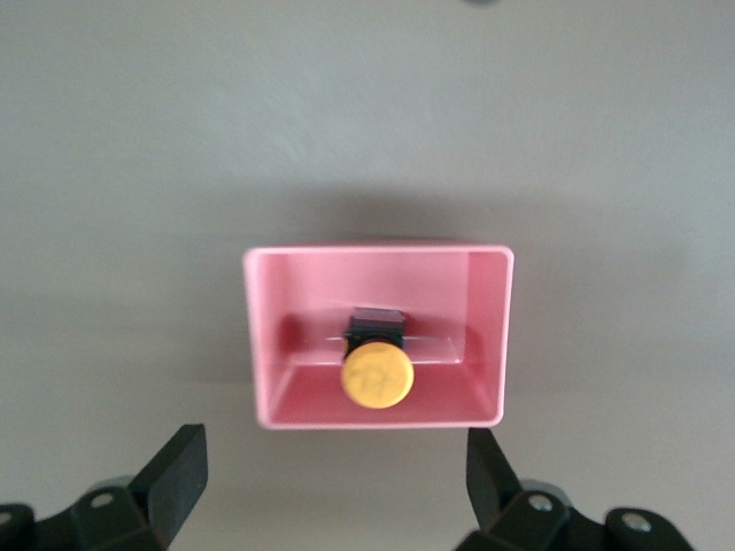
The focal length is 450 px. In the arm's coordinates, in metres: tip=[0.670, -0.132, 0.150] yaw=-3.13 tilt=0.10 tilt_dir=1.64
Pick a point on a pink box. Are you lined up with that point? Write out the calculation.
Pink box: pixel (262, 346)
Going straight down, the gripper lands at: (348, 353)
Gap right in the picture ≈ -0.050 m
Gap up in the picture ≈ 0.001 m
Picture right, in the arm's axes = (cos(yaw), sin(yaw)) = (cos(-3.13), sin(-3.13)) = (-1.000, -0.012)
Picture up, in the arm's axes = (-sin(yaw), cos(yaw)) = (0.012, -1.000)
Move = gap right × picture right + gap up × picture up = -0.050 × (-1.000, -0.012) + 0.001 × (0.012, -1.000) = (0.050, 0.000) m
Target = tip + move = (0.670, -0.132) + (0.050, 0.000) = (0.720, -0.132) m
Length of the move = √(0.050² + 0.000²) = 0.050 m
Lined up (within 0.02 m)? 0.050 ≥ 0.02, so no
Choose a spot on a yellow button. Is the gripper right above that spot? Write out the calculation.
Yellow button: pixel (376, 374)
Going straight down, the gripper lands at: (348, 353)
Gap right in the picture ≈ 0.015 m
Gap up in the picture ≈ -0.009 m
Picture right, in the arm's axes = (cos(yaw), sin(yaw)) = (cos(-3.13), sin(-3.13)) = (-1.000, -0.012)
Picture up, in the arm's axes = (-sin(yaw), cos(yaw)) = (0.012, -1.000)
Move = gap right × picture right + gap up × picture up = 0.015 × (-1.000, -0.012) + (-0.009) × (0.012, -1.000) = (-0.015, 0.009) m
Target = tip + move = (0.670, -0.132) + (-0.015, 0.009) = (0.655, -0.123) m
Length of the move = √((-0.015)² + 0.009²) = 0.017 m
Lined up (within 0.02 m)? 0.017 < 0.02, so yes
